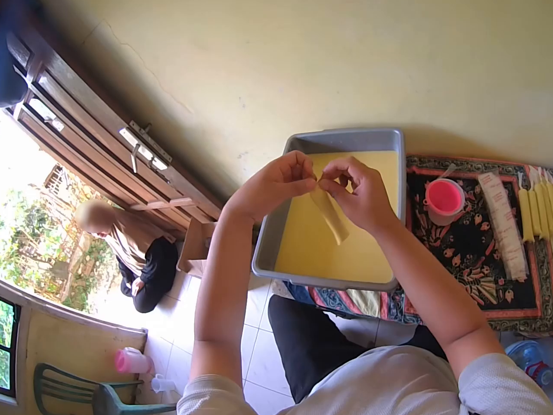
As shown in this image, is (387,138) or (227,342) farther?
(387,138)

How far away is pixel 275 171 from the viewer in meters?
0.41

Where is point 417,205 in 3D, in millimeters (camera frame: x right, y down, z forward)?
(340, -8, 578)

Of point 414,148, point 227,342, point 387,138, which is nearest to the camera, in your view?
point 227,342

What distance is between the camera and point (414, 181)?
0.61 metres

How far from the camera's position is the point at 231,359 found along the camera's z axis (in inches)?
16.52

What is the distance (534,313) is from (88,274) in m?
6.44

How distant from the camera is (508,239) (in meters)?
0.43

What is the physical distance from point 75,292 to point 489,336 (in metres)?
5.86

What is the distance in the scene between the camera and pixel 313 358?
0.60 m

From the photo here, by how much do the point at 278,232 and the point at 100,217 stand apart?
1417 millimetres

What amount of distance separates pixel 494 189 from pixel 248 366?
1.35m

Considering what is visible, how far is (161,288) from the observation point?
1653 millimetres

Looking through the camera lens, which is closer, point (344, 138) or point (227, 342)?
point (227, 342)

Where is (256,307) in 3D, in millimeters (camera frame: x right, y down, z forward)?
(-114, 530, 1353)

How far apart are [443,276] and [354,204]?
18.5 centimetres

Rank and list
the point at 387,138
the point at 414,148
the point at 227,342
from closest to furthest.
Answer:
the point at 227,342, the point at 387,138, the point at 414,148

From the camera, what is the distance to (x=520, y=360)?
0.58 m

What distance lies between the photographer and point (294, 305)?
68.5 cm

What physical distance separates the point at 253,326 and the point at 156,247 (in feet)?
2.66

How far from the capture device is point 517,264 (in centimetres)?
39.4

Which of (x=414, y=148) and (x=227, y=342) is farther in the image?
(x=414, y=148)

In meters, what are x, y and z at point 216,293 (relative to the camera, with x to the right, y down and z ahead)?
(-0.103, 0.141, 0.420)
